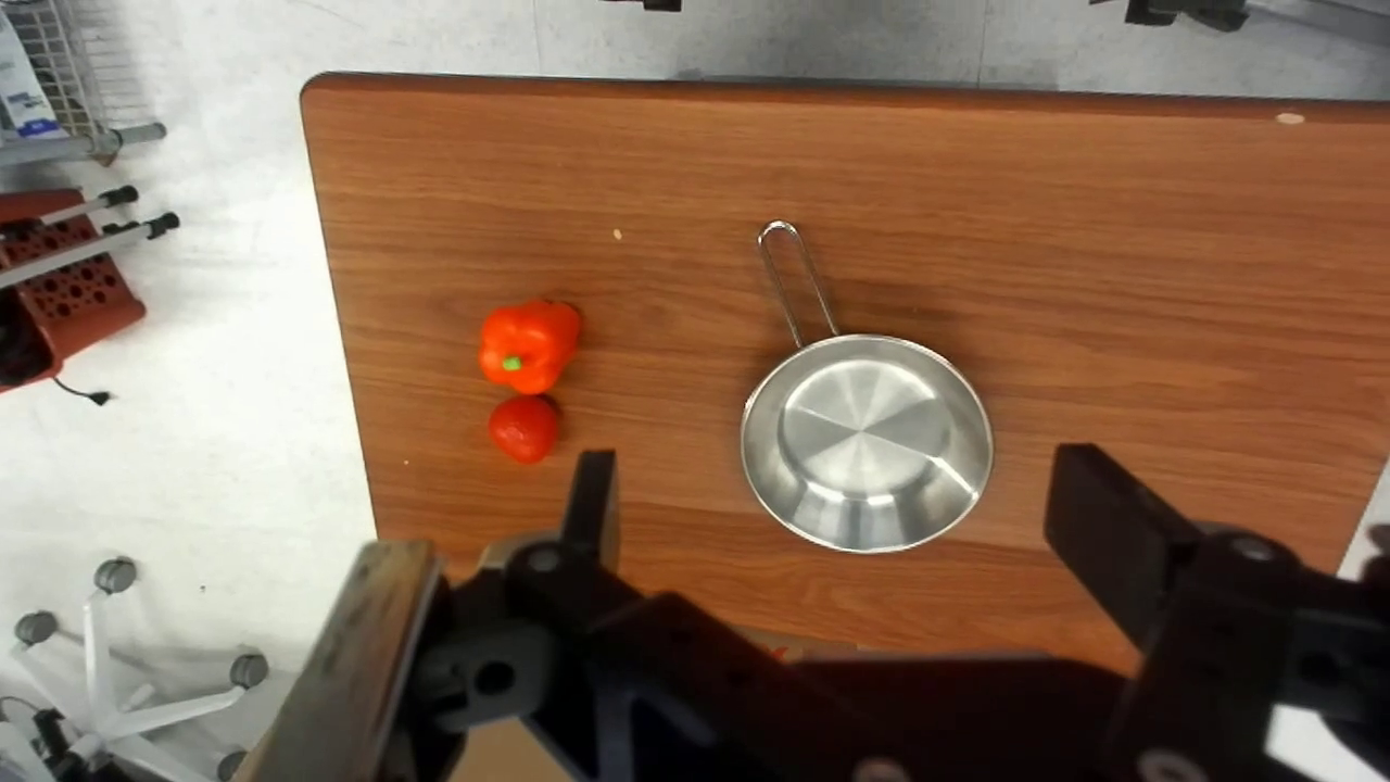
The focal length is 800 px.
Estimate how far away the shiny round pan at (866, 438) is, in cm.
46.3
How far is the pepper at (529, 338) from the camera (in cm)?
42.6
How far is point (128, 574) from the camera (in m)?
1.80
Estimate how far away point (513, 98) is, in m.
0.42
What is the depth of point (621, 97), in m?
0.41
